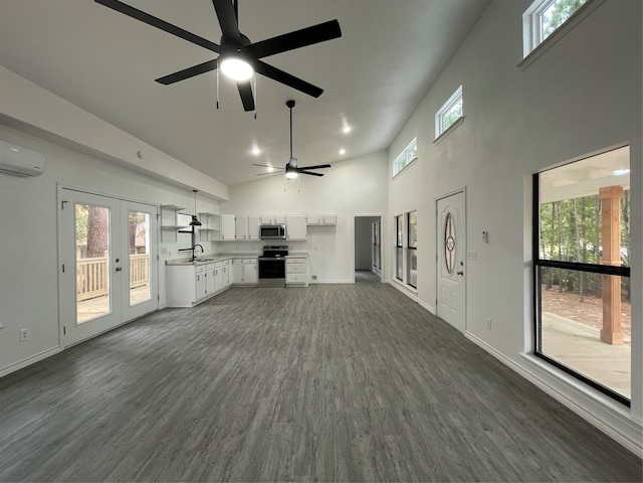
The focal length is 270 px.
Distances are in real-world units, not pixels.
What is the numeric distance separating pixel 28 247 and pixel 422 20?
16.4ft

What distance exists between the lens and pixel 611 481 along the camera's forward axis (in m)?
1.47

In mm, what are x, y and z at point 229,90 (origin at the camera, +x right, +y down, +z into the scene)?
(-1125, -1850, 3324)

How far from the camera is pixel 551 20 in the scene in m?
2.41

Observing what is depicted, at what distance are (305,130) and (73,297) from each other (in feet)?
14.4

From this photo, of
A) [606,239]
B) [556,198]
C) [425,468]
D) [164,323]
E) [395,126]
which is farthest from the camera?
[395,126]

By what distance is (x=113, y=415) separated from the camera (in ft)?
6.75

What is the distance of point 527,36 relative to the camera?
8.41ft

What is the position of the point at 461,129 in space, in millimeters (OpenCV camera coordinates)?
(1924, -1538, 3730)

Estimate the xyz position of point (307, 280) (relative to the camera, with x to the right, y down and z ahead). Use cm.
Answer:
(-41, 116, 818)

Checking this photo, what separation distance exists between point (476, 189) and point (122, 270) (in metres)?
5.27

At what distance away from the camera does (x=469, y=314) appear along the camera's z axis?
3600 millimetres

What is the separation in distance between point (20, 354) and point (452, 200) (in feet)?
18.1

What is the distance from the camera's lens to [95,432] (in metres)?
1.88

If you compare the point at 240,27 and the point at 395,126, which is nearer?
the point at 240,27

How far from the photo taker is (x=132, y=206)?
4516 mm

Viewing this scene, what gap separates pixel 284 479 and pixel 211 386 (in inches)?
49.6

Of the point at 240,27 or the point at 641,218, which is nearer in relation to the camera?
the point at 641,218

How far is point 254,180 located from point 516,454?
799 cm

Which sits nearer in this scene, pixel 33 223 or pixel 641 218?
pixel 641 218

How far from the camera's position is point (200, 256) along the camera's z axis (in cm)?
702

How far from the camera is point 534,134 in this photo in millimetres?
2459

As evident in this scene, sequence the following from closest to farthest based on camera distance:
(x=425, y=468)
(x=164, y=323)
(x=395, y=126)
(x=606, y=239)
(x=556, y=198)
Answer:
(x=425, y=468)
(x=606, y=239)
(x=556, y=198)
(x=164, y=323)
(x=395, y=126)
